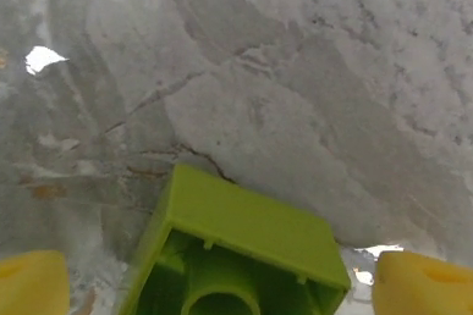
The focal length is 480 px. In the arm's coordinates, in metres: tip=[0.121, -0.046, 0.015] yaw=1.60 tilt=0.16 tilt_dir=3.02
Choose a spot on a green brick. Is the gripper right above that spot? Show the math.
Green brick: pixel (237, 280)
Where the gripper would land: (219, 277)
Gap right in the picture ≈ 0.003 m
Gap up in the picture ≈ 0.009 m
Picture right, in the arm's axes = (cos(yaw), sin(yaw)) = (cos(1.60), sin(1.60)) = (-0.029, 1.000)
Picture up, in the arm's axes = (-sin(yaw), cos(yaw)) = (-1.000, -0.029)
Move = gap right × picture right + gap up × picture up = 0.003 × (-0.029, 1.000) + 0.009 × (-1.000, -0.029) = (-0.009, 0.003) m
New position = tip + move = (0.121, -0.046) + (-0.009, 0.003) = (0.112, -0.043) m
Length of the move = √((-0.009)² + 0.003²) = 0.009 m
Lined up (within 0.02 m)? 0.009 < 0.02, so yes
